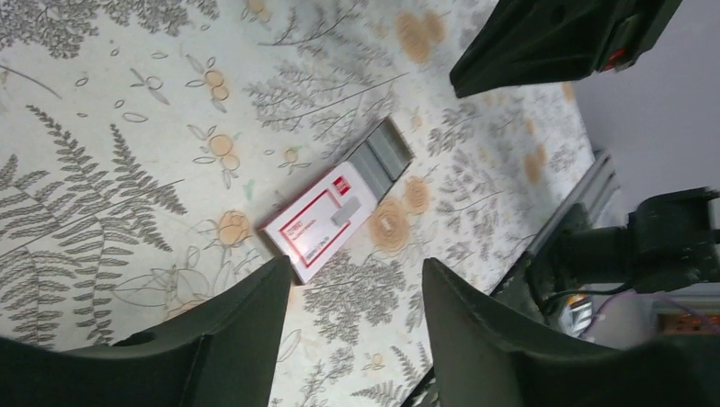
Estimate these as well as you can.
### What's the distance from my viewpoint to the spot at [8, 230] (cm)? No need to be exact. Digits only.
14

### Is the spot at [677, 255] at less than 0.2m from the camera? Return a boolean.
false

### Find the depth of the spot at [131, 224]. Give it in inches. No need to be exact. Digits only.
7

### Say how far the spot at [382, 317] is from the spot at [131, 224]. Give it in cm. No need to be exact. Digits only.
16

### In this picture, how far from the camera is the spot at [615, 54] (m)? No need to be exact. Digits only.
0.22

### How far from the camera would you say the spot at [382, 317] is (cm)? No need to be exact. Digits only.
26

